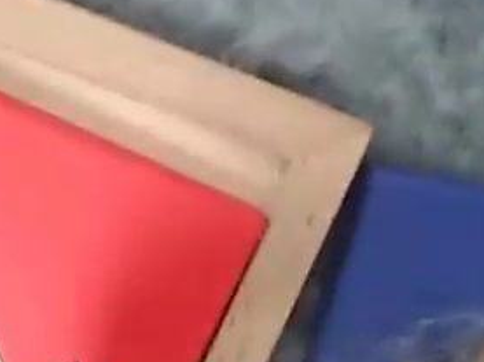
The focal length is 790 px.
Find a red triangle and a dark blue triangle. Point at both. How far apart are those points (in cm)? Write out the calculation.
Red triangle: at (102, 259), depth ≈ 13.4 cm
Dark blue triangle: at (439, 263), depth ≈ 12.6 cm
Offset in the image plane ≈ 5.5 cm
Depth offset = 13.4 − 12.6 = 0.8 cm
Distance = √(offset in the image plane² + depth offset²) = √(5.5² + 0.8²) = 5.6 cm
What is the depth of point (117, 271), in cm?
13.4
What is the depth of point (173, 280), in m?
0.134
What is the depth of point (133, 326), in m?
0.136
